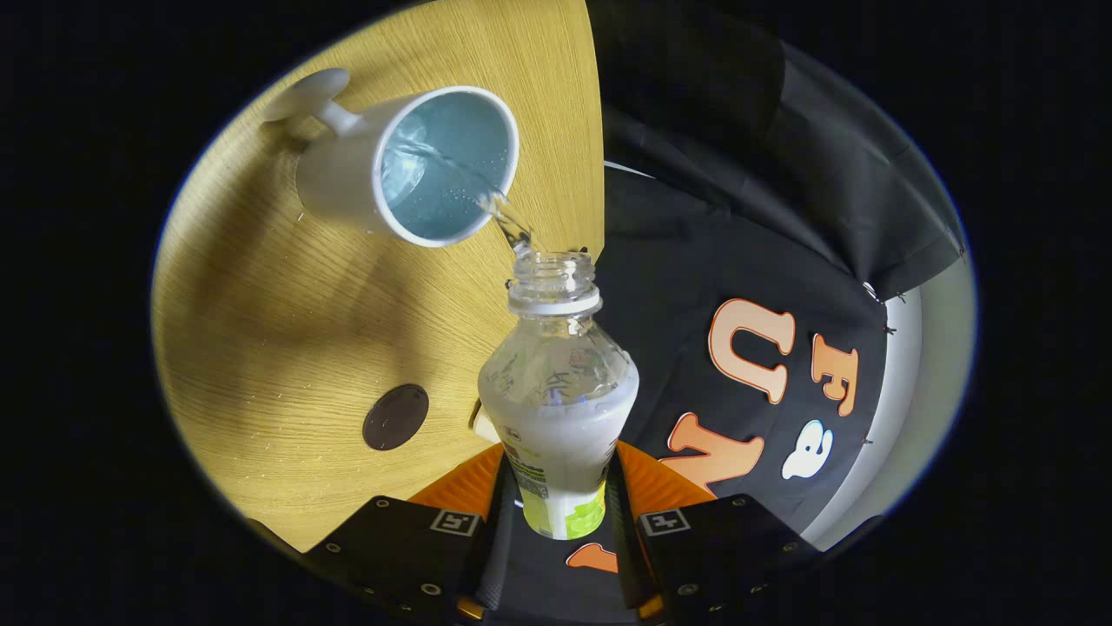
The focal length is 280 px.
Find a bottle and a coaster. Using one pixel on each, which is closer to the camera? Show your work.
Bottle: pixel (556, 409), depth ≈ 8.1 cm
Coaster: pixel (395, 417), depth ≈ 26.2 cm
Compare the depths: 8.1 < 26.2
Closer: bottle
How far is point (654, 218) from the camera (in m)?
0.913
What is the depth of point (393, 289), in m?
0.200
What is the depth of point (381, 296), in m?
0.191
